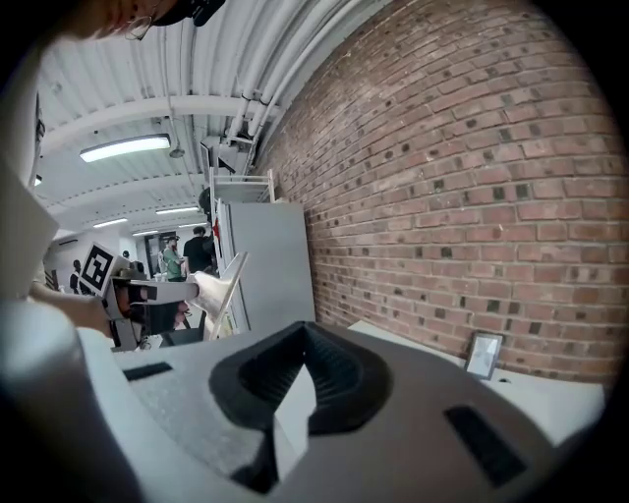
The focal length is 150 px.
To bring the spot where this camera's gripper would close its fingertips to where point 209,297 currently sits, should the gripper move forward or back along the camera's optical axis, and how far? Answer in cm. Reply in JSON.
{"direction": "forward", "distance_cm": 9.7}

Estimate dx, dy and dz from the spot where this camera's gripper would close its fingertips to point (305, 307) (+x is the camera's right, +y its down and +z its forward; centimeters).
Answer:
(-2.3, 35.4, 92.8)

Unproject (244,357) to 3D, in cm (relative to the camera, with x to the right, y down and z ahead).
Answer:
(-3.2, 5.3, 6.1)

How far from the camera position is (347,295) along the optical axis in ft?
2.849

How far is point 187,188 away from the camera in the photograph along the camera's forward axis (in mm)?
2890

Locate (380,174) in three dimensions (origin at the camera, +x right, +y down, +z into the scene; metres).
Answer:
(0.317, -0.340, 0.578)

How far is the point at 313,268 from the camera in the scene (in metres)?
1.151

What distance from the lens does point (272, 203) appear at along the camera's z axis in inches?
35.40

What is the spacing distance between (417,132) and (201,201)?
1537mm

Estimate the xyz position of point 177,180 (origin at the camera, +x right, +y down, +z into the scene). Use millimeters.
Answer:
(-2712, -1455, 2279)

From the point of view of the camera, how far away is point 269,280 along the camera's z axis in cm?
89.3

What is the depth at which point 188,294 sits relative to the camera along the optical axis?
180 millimetres

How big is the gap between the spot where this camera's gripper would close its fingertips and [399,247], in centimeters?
60.5

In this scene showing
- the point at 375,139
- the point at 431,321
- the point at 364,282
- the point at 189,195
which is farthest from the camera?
the point at 189,195

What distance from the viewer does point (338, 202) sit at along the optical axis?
32.39 inches

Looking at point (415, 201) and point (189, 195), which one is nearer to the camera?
point (415, 201)

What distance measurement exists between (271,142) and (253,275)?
5.226 ft

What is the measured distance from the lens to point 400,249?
564 millimetres

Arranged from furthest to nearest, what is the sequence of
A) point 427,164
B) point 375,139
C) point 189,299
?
1. point 375,139
2. point 427,164
3. point 189,299

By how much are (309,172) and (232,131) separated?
1.215 meters

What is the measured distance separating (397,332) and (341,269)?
46.0 centimetres

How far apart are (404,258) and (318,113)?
1.063 metres

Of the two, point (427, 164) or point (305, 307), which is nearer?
point (427, 164)

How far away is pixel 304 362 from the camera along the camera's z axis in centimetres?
10.0

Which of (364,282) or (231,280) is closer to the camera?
(231,280)

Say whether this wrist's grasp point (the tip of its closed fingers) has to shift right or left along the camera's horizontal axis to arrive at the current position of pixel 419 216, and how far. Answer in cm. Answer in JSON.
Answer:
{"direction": "right", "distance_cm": 42.2}

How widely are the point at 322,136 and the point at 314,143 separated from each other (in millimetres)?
91
